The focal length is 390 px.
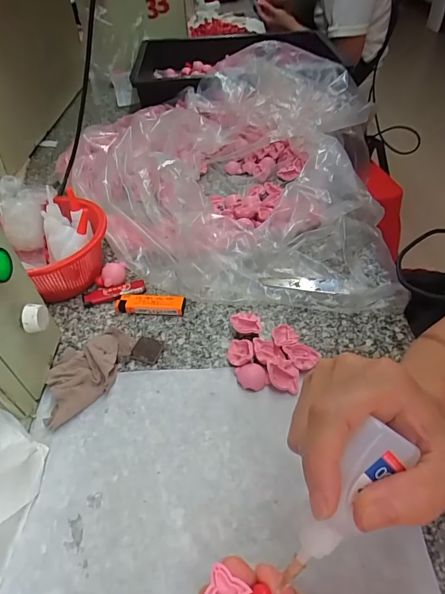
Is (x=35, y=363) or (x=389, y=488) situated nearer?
(x=389, y=488)

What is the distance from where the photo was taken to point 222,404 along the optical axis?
1.210 feet

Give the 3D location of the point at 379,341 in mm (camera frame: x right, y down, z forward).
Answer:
(167, 48, 414)

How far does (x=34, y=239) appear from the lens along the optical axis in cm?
48.2

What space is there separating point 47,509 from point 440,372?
12.61 inches

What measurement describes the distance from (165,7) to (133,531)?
1252mm

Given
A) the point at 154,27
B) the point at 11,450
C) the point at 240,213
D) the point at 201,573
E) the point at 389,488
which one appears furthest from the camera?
the point at 154,27

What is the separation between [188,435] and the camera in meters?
0.351

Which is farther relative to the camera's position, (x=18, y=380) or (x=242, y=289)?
(x=242, y=289)

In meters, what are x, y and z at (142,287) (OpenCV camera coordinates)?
(-0.099, -0.012, 0.479)

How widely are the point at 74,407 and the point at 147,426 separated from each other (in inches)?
2.84

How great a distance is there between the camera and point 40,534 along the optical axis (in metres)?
0.300

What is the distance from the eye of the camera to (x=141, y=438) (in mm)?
351

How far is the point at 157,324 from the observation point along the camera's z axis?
17.55 inches

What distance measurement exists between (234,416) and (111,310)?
201 mm

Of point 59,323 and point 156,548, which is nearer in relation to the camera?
point 156,548

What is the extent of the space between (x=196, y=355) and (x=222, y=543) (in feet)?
0.575

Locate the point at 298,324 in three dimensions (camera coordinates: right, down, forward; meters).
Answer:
(0.085, 0.031, 0.436)

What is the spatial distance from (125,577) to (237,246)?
1.141 ft

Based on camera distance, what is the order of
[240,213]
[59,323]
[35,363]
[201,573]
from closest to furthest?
[201,573], [35,363], [59,323], [240,213]

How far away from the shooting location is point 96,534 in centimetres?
29.9

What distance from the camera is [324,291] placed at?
17.77 inches

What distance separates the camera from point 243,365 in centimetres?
38.8
